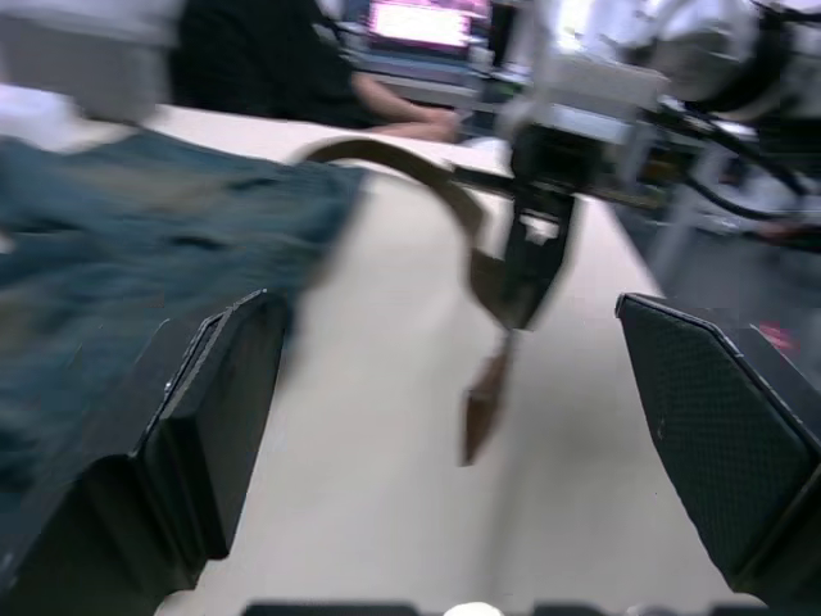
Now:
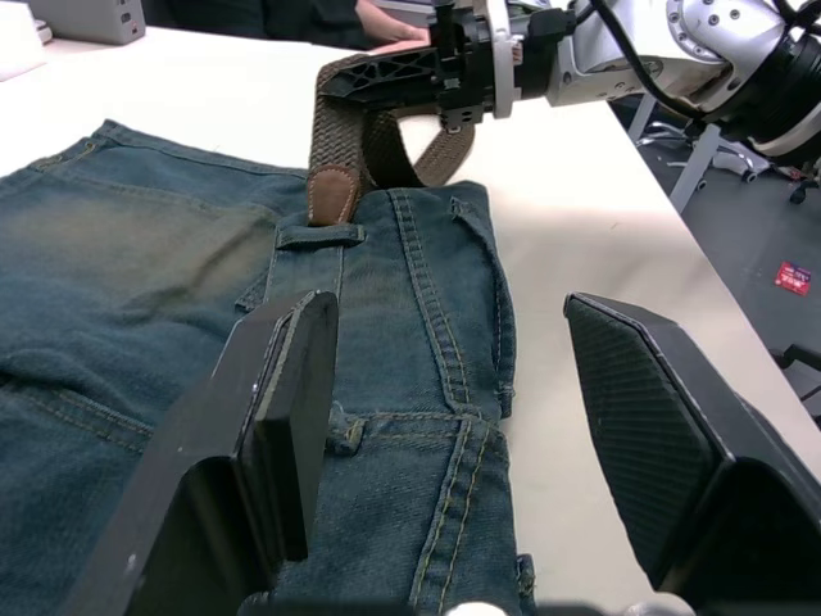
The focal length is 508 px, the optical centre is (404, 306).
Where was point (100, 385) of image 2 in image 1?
hidden
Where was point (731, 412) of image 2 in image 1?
on the gripper
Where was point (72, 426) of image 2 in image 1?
hidden
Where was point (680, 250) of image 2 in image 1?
hidden
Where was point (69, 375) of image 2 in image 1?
hidden
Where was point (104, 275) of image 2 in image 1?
hidden
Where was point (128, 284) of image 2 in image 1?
hidden
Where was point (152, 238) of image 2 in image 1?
hidden
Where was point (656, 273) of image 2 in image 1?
hidden
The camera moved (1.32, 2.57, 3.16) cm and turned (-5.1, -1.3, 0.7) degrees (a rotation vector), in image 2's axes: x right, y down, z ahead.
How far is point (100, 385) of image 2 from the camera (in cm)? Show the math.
Same point in image 1: hidden, so can't triangulate
Depth ≈ 19.3 cm
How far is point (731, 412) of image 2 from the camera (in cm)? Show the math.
Same point in image 1: it moves with the camera, so can't triangulate
Depth ≈ 6.0 cm
